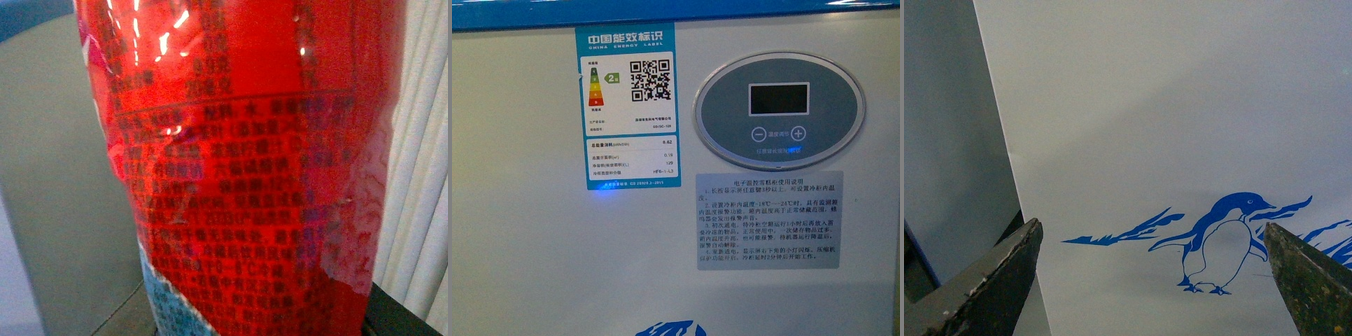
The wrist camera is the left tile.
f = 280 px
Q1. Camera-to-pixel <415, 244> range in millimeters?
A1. It's about 440 millimetres away.

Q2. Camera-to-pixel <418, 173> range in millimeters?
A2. It's about 422 millimetres away.

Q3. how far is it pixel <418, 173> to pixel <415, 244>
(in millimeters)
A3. My estimate is 116 millimetres.

